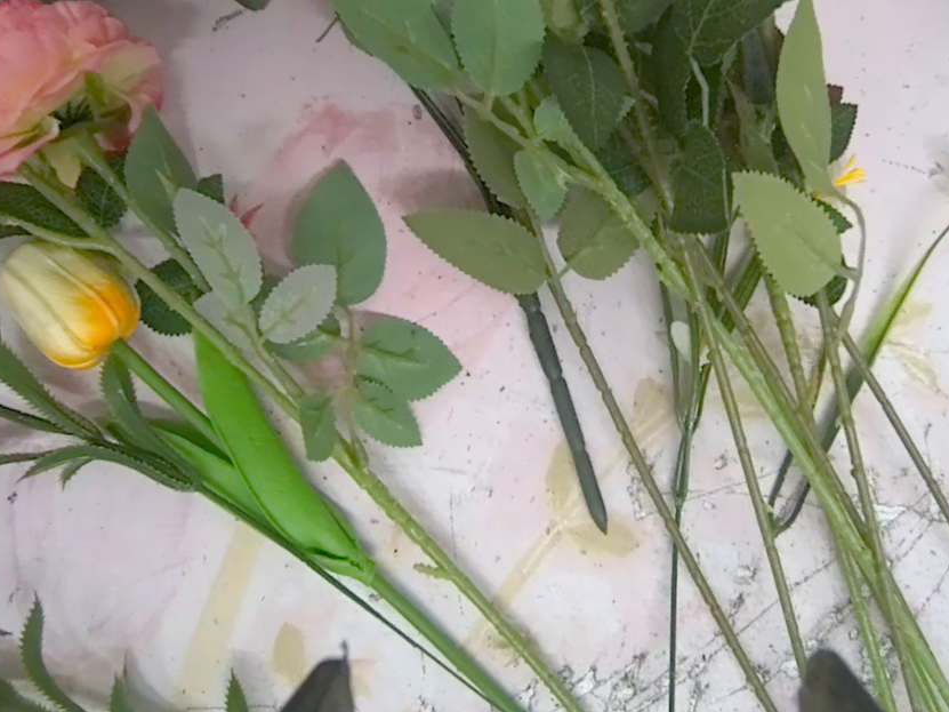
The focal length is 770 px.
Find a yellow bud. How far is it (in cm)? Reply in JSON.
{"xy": [72, 304], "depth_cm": 25.2}
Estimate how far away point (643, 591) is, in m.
0.304
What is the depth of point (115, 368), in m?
0.258
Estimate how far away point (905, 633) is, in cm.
31.0
